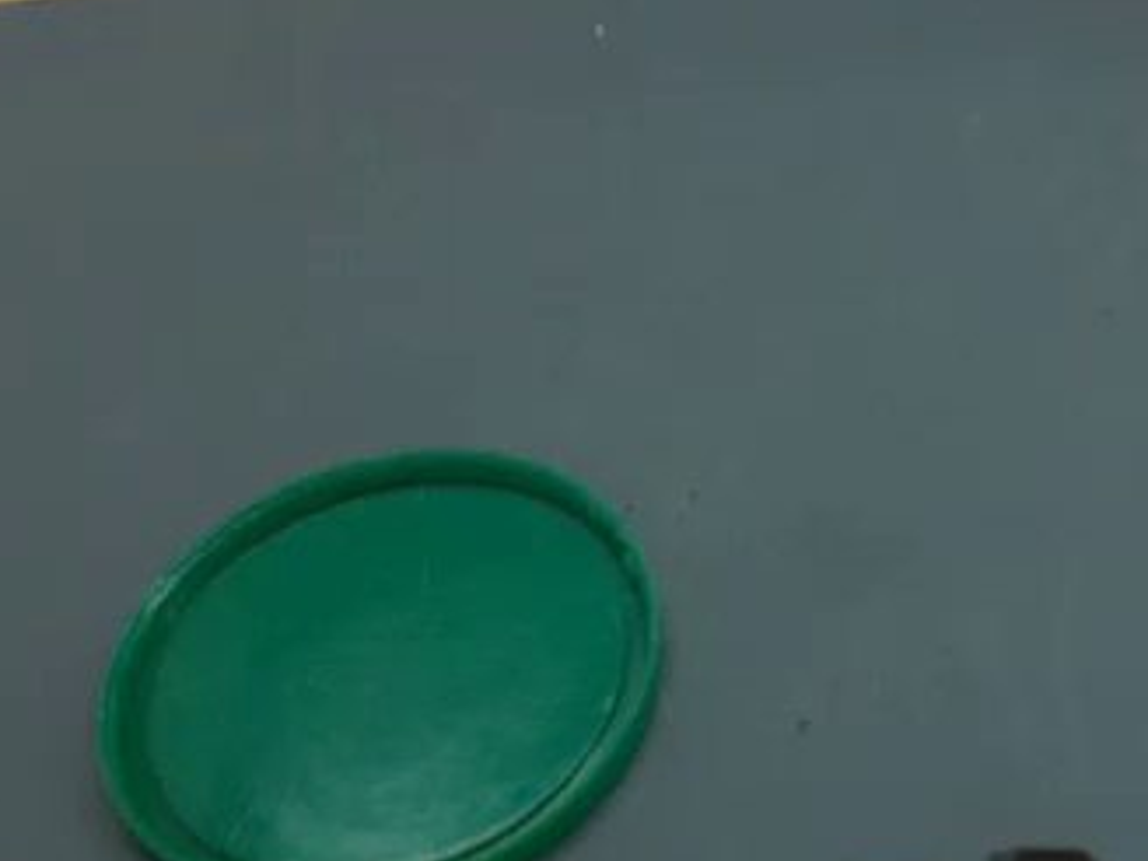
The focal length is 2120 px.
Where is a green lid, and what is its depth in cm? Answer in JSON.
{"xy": [383, 691], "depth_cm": 32.5}
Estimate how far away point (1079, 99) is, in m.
0.401
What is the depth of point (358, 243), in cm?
40.0
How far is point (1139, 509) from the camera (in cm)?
33.4
